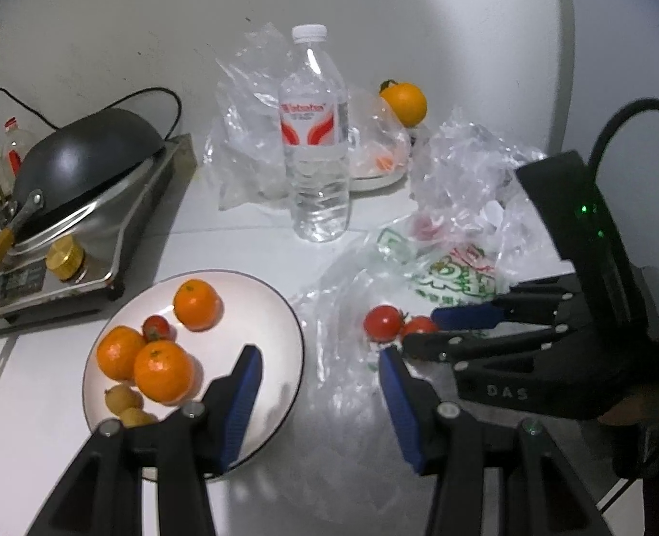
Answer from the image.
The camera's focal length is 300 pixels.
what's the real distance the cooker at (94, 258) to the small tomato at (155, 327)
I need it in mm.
96 mm
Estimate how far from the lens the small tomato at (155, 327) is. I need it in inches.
7.7 in
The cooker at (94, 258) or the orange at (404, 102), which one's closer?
the cooker
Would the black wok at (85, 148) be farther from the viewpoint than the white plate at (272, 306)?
yes
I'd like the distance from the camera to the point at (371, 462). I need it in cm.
14.9 cm
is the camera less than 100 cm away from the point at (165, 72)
yes
